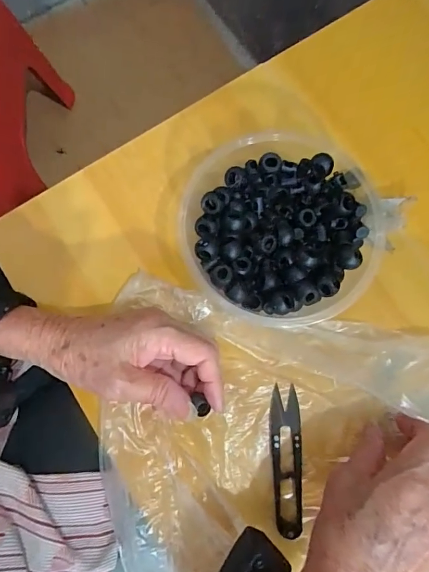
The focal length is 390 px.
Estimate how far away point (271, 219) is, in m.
0.28
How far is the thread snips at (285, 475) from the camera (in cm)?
29.2
